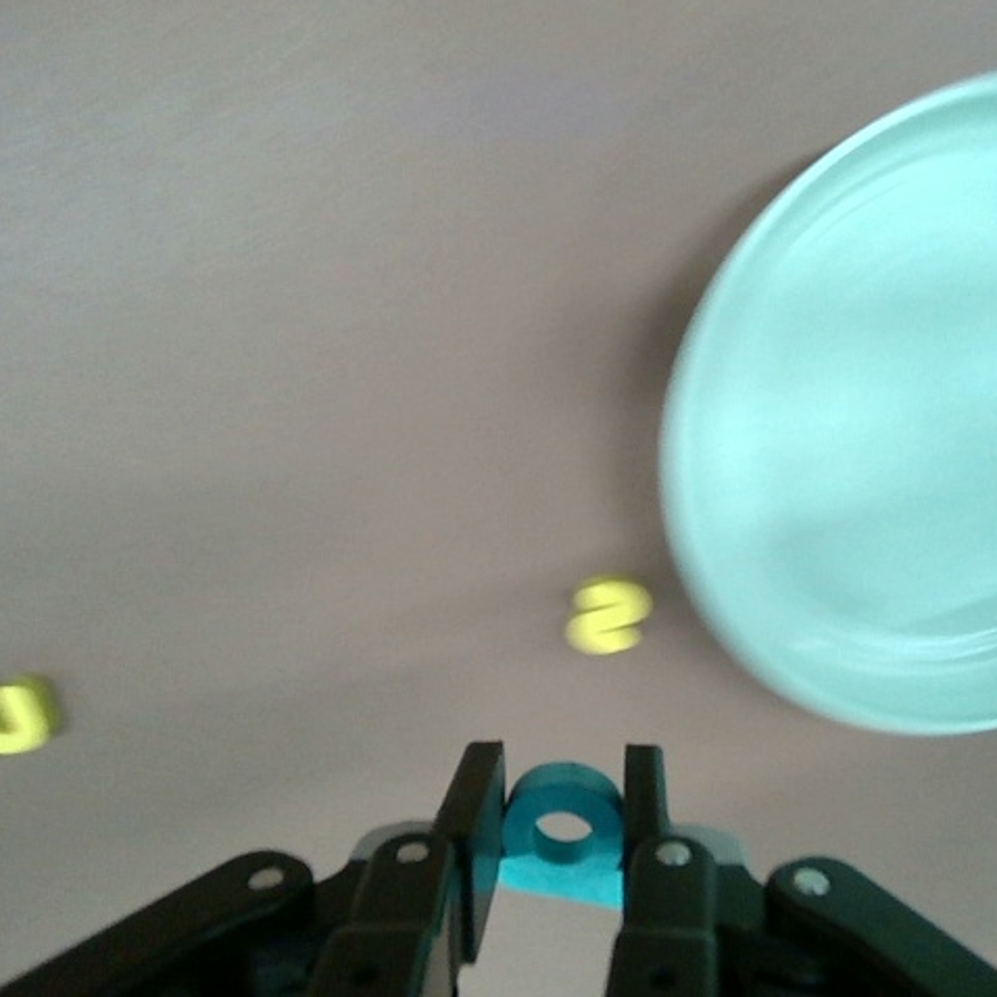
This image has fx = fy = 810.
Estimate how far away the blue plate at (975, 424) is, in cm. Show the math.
Physical span ≈ 19.8 cm
Opposite edges: (971, 82), (971, 728)
Span in pixels = 728 - 82 = 646 px
Depth = focal length · physical span / span in pixels = 810 · 19.8 / 646 = 24.8 cm
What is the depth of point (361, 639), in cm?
26.8
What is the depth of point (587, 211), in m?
0.230
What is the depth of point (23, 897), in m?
0.290
